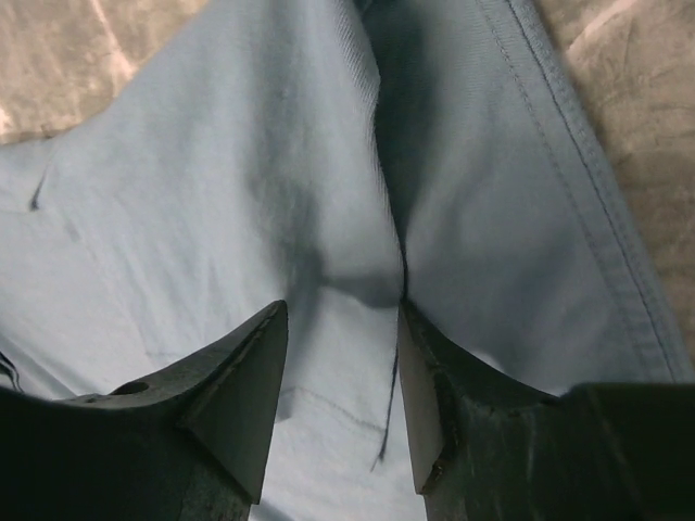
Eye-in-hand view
Depth of the point at column 220, row 357 from the viewer? Use a full sentence.
The point at column 220, row 357 lies at roughly 3.7 inches from the camera.

Depth of the point at column 419, row 210 from the viewer? Use a full sentence.
The point at column 419, row 210 lies at roughly 5.1 inches from the camera.

Depth of the point at column 289, row 257 from the viewer? Use a full sentence.
The point at column 289, row 257 lies at roughly 6.3 inches from the camera.

Depth of the point at column 179, row 28 from the viewer? Use a full sentence.
The point at column 179, row 28 lies at roughly 5.5 inches from the camera.

Depth of the point at column 586, row 259 from the viewer? Use a full sentence.
The point at column 586, row 259 lies at roughly 4.4 inches from the camera.

